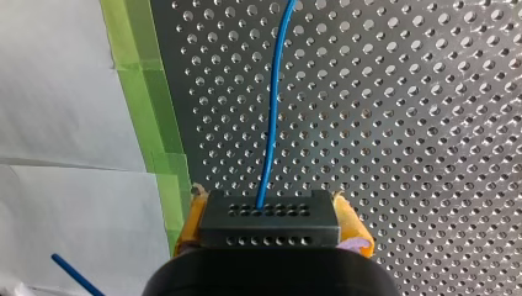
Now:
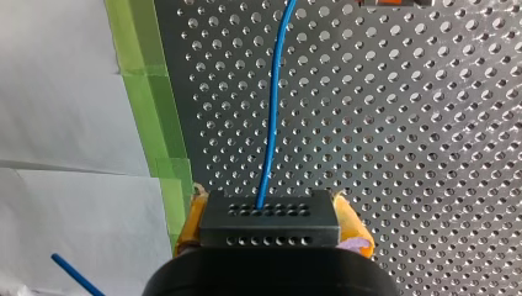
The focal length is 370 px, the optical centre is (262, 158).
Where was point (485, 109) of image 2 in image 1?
[484, 102]
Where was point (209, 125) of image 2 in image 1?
[206, 119]
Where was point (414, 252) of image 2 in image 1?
[412, 246]
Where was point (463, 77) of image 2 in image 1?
[461, 69]
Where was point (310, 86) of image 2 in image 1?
[307, 80]
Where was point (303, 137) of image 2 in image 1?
[300, 132]
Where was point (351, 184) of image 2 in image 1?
[349, 179]
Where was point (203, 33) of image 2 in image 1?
[198, 26]
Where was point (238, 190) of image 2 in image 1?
[235, 185]
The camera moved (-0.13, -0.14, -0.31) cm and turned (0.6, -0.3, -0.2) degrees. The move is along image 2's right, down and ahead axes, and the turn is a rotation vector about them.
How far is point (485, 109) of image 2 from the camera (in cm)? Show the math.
In image 1: (484, 102)
Lens distortion: small
Without the rotation = (484, 102) rotated by (-0.6, 0.3, 0.2) degrees = (486, 107)
Disparity in y = 107 - 109 = -2 px, too small to triangulate
Estimated depth: about 33.5 cm
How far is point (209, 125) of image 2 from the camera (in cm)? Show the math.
In image 1: (206, 119)
Lens distortion: small
Without the rotation = (206, 119) rotated by (-0.6, 0.3, 0.2) degrees = (208, 123)
Disparity in y = 123 - 125 = -2 px, too small to triangulate
Estimated depth: about 39.0 cm
